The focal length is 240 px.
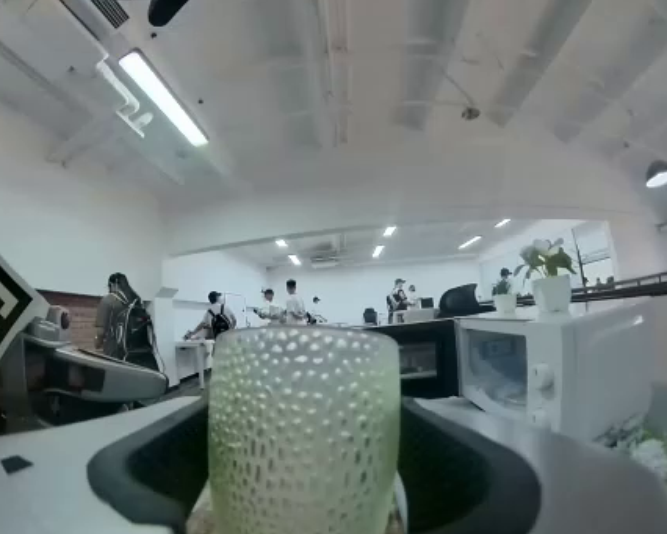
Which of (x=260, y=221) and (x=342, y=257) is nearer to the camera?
(x=260, y=221)

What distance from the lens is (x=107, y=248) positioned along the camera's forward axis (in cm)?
211.3

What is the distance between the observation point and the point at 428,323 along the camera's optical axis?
0.675m

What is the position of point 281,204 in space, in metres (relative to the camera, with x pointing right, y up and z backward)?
(-0.694, 0.853, -3.116)

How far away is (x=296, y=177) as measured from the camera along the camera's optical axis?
3.178m

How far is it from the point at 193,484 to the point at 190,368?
4342 mm

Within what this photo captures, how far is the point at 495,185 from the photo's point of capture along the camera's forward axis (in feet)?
10.121

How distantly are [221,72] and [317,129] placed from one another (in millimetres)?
1376

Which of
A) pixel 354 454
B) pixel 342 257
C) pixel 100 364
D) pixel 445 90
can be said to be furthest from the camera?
pixel 342 257

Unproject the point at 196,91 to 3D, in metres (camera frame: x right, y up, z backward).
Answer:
(-1.396, 1.917, -1.995)

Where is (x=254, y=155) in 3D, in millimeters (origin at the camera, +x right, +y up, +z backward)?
(-1091, 1604, -3129)

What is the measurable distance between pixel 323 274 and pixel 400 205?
3186mm

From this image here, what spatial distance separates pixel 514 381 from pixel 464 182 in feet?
10.568

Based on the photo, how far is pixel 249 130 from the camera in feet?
8.902

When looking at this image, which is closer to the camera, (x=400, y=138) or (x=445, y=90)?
(x=445, y=90)

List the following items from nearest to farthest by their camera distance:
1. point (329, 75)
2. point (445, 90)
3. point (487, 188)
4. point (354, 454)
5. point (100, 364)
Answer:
point (354, 454) → point (100, 364) → point (329, 75) → point (445, 90) → point (487, 188)

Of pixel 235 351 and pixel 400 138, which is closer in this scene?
pixel 235 351

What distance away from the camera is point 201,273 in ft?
13.204

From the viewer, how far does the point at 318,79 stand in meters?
2.212

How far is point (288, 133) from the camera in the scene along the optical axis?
292.8cm

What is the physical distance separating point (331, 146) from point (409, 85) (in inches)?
51.29

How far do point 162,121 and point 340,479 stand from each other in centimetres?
309.7

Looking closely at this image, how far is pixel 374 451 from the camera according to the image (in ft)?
0.202
